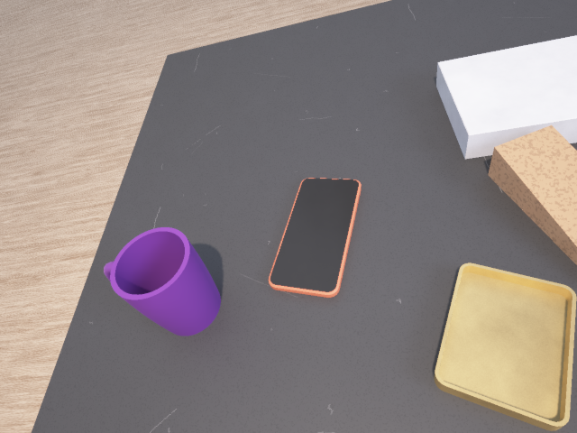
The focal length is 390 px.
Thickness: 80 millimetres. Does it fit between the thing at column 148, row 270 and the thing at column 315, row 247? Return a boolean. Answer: False
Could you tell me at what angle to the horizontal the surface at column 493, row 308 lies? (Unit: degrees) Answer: 0 degrees
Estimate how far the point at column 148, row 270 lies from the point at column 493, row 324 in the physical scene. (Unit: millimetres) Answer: 300 millimetres
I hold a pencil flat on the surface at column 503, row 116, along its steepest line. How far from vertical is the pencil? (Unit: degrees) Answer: 90 degrees
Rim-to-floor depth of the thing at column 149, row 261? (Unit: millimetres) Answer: 79 millimetres
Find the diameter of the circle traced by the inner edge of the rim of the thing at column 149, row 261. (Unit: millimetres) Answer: 61 millimetres
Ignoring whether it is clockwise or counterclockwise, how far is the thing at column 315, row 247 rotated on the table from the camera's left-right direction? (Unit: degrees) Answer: 74 degrees
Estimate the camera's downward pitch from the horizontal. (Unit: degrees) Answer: 49 degrees
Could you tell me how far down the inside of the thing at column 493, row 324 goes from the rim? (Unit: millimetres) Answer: 11 millimetres
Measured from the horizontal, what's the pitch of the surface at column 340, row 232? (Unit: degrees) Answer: 0 degrees
